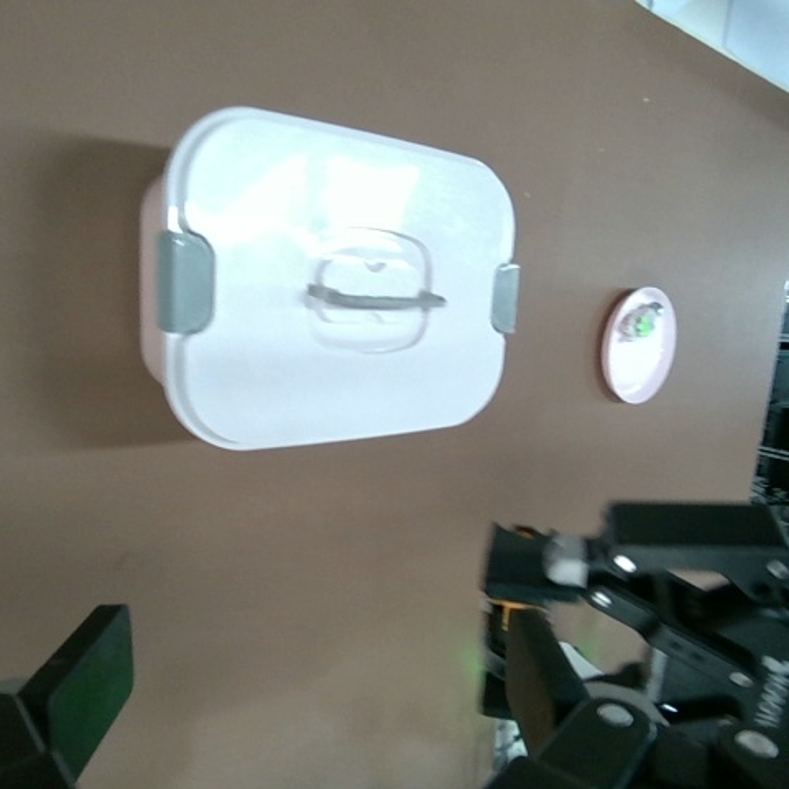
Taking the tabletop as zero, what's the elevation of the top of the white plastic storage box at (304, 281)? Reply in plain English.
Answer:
Its top is 15.7 cm up.
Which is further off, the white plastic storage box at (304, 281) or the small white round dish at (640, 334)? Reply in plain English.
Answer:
The small white round dish is farther.
